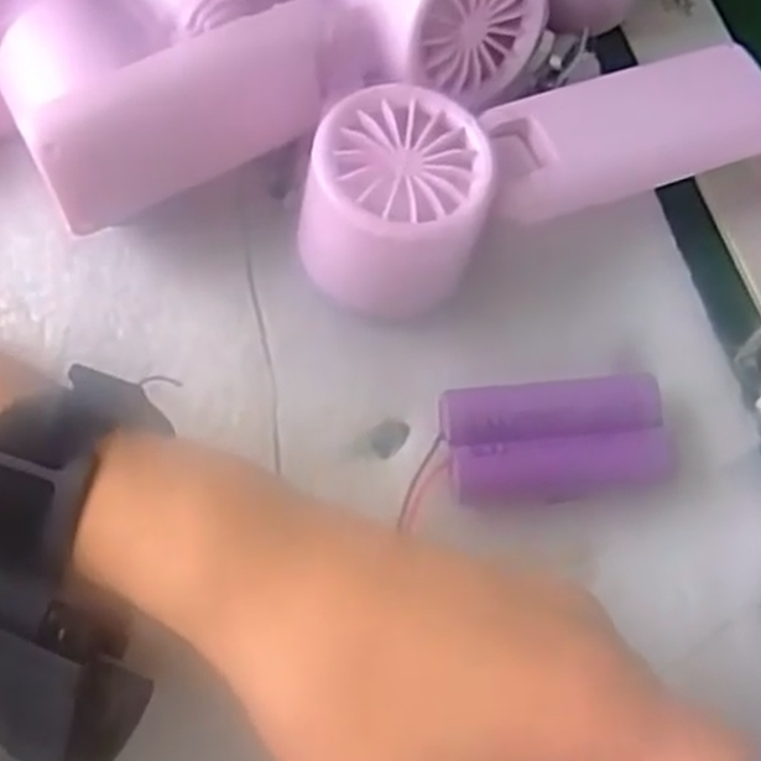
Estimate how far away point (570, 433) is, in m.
0.285
